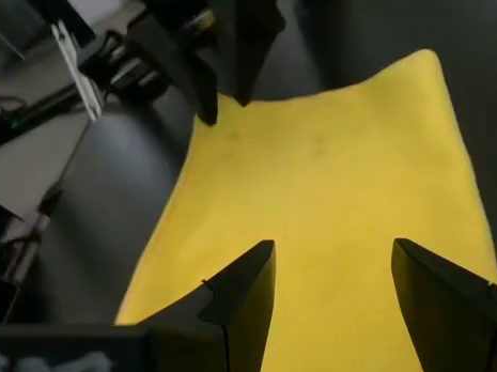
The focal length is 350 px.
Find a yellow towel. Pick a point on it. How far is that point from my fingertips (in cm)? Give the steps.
Where the fingertips would meet: at (334, 253), depth ≈ 10.9 cm
Yellow towel: at (330, 172), depth ≈ 22.8 cm
Ahead = object depth - fingertip depth = 22.8 - 10.9 = 11.9 cm
Right of the fingertips ≈ 0.9 cm
Down from the fingertips ≈ -3.3 cm
Straight-line distance = √(ahead² + right² + down²) = √(11.9² + 0.9² + (-3.3)²) = 12.4 cm
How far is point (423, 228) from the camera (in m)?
0.177
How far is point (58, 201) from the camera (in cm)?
35.8
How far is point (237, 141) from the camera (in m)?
0.295
